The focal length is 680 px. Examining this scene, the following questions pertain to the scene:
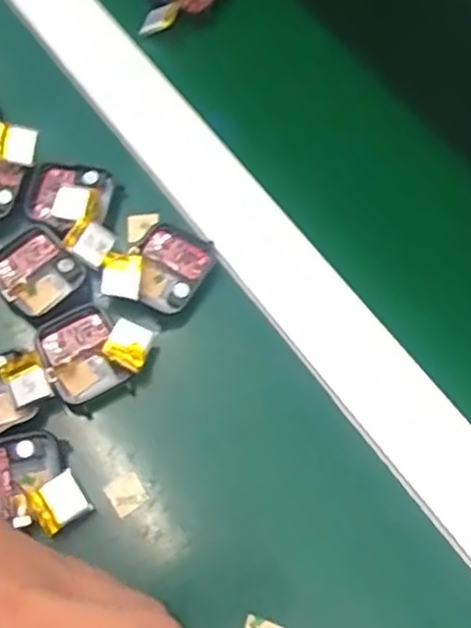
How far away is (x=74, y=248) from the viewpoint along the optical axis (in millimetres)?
324

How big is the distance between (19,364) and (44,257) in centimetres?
5.9

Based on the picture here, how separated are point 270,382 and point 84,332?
1.009 feet

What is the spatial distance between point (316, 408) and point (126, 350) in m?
0.33

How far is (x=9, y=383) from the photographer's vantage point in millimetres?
296

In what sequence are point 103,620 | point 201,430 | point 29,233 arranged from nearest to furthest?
point 103,620 → point 29,233 → point 201,430

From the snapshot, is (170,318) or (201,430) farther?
(201,430)

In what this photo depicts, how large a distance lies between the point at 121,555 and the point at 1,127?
21.2cm

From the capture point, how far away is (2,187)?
343 mm

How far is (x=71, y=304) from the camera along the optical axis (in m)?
0.32

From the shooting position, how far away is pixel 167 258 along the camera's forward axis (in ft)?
1.08

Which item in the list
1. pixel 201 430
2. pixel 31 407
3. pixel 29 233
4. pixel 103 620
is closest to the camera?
pixel 103 620

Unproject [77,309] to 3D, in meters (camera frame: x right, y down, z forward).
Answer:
(-0.075, -0.002, 0.318)

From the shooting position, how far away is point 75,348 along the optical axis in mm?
313

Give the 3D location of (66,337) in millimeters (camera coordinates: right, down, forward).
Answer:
(-79, 11, 314)

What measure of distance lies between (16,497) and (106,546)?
0.04 metres

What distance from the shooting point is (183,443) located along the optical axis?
24.18 inches

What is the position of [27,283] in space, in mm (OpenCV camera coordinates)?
(-101, -15, 323)

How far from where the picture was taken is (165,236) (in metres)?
0.33

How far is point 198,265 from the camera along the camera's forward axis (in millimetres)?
330

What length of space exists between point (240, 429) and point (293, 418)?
48 millimetres

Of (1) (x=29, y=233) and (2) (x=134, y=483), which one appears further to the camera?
(1) (x=29, y=233)
